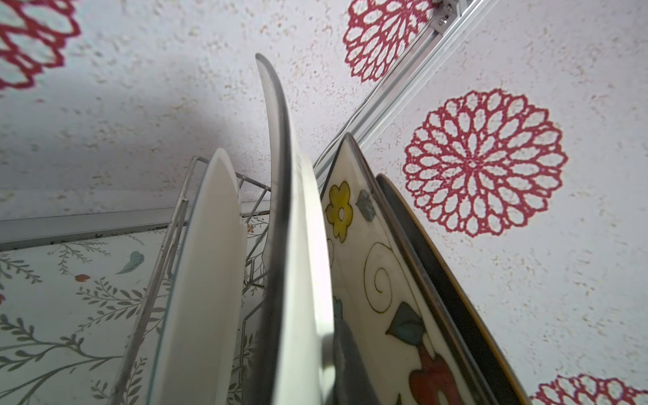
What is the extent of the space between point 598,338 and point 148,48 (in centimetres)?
57.9

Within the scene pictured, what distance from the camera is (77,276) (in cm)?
20.6

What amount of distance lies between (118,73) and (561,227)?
20.45 inches

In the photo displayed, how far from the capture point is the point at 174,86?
225 millimetres

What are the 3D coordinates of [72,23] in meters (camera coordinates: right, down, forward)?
(-0.168, -0.112, 0.156)

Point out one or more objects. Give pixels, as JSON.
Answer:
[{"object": "square white plate", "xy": [301, 248]}]

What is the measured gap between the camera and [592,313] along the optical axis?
0.319m

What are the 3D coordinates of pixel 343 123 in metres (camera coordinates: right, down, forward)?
(0.036, -0.138, 0.450)

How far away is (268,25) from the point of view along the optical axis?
233 millimetres

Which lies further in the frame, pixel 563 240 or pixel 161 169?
pixel 563 240

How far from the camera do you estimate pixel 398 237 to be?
0.124 meters

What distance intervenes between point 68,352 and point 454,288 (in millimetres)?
273

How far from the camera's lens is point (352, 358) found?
0.073 metres

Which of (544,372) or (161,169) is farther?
(544,372)

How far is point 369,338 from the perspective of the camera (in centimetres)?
15.6

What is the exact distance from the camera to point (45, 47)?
15.7 centimetres

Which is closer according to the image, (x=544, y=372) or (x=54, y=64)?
(x=54, y=64)

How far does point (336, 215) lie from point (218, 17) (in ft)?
0.624
